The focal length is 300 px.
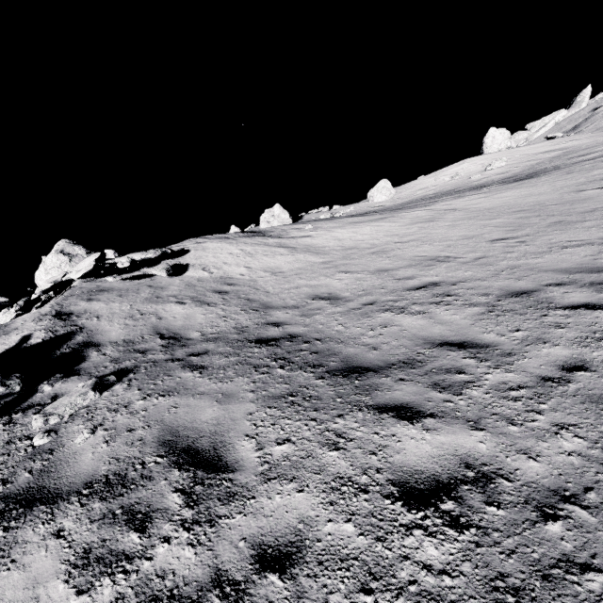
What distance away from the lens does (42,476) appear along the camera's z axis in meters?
3.51

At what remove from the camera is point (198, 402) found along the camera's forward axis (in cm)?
432

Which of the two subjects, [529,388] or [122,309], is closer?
[529,388]

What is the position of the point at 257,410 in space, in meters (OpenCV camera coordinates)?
(-0.58, 1.44, 4.00)

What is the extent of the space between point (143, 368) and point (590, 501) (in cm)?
616

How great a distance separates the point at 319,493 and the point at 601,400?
3233 millimetres

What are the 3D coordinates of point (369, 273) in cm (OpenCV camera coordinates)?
(223, -91, 984)

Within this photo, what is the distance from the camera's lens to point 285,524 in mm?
2623

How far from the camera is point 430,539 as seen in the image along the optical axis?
2361 millimetres

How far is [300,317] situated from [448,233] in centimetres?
858

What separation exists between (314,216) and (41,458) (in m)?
34.7

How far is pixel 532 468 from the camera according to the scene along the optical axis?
2752 mm

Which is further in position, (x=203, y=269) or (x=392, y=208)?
(x=392, y=208)

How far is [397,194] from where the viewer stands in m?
37.4

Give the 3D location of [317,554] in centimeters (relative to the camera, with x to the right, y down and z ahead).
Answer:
(12, 200, 238)

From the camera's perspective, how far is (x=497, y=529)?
236 cm

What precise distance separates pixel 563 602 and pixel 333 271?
9.37 metres

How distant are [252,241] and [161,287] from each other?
7259 millimetres

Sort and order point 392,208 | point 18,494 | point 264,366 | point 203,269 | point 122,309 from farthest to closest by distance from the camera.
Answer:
point 392,208, point 203,269, point 122,309, point 264,366, point 18,494

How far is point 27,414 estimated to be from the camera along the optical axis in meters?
4.67

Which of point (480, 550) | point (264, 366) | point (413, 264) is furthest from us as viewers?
point (413, 264)

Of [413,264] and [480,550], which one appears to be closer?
[480,550]

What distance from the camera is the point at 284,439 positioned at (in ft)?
11.4
